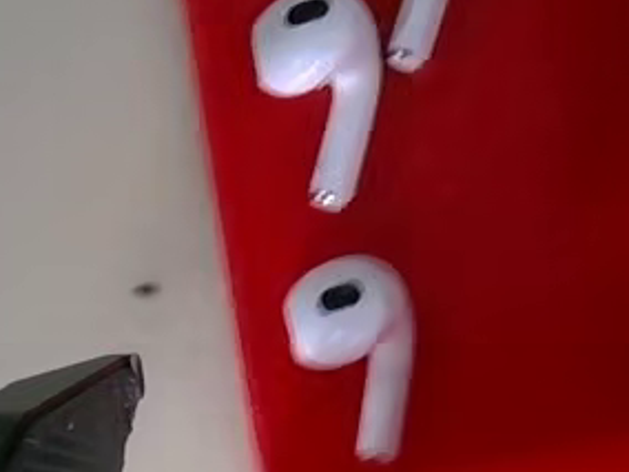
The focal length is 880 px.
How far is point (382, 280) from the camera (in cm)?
13.0
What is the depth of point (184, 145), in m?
0.142
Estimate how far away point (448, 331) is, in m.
0.138
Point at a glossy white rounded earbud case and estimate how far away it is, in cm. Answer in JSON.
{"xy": [351, 309], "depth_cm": 12.6}
